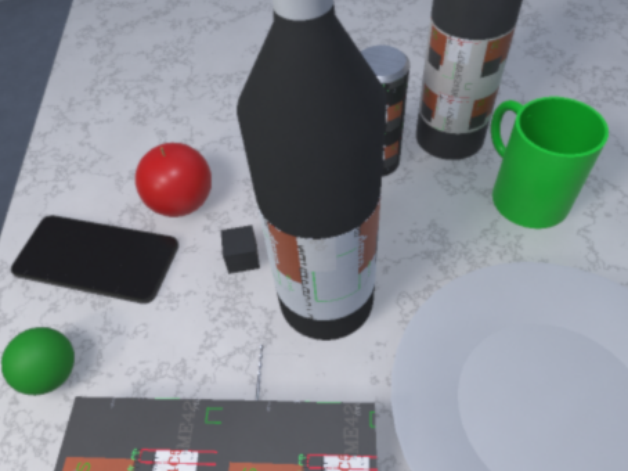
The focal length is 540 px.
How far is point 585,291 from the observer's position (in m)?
0.48

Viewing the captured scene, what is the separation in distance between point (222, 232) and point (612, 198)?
389mm

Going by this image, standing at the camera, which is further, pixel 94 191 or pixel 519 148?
pixel 94 191

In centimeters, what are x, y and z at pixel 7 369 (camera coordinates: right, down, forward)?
(-24.6, 10.7, 42.5)

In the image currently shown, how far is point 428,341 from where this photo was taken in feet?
1.51

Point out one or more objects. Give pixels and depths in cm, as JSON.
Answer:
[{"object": "ball", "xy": [38, 360], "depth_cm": 42.6}, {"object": "phone", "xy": [97, 258], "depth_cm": 53.4}, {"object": "mug", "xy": [537, 172], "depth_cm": 47.8}, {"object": "bottle", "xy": [316, 154], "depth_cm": 29.0}]

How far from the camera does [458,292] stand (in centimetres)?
48.1

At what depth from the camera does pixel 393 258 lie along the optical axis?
52.5 centimetres

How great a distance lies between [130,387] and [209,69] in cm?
43.2

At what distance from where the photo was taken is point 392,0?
78.0 cm

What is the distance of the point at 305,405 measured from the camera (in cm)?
41.1

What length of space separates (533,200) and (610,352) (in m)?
0.14

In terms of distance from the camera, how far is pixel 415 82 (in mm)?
673

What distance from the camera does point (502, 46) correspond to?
1.593 ft

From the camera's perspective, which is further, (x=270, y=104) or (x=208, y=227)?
(x=208, y=227)

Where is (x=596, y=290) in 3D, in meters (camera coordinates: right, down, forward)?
(0.243, 0.047, 0.476)

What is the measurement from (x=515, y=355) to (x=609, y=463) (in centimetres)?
9.8

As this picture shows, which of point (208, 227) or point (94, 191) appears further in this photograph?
point (94, 191)
